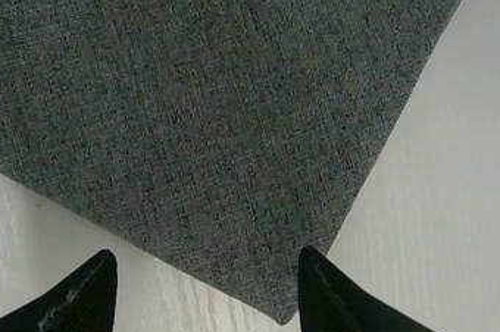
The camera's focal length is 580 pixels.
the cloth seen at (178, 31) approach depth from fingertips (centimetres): 8.9
